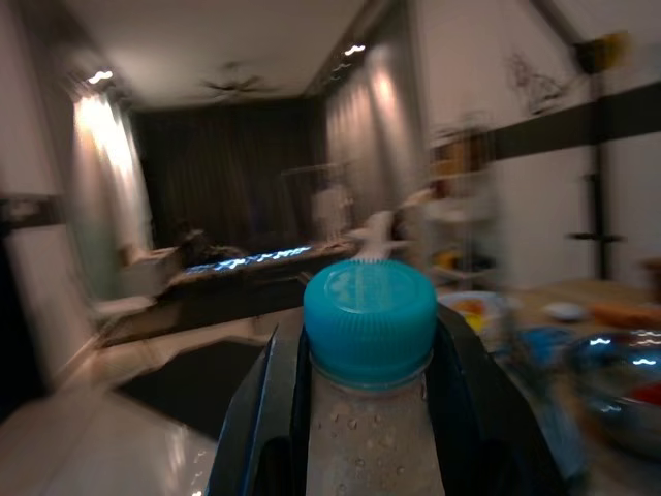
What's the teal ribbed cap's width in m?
Close to 0.025 meters.

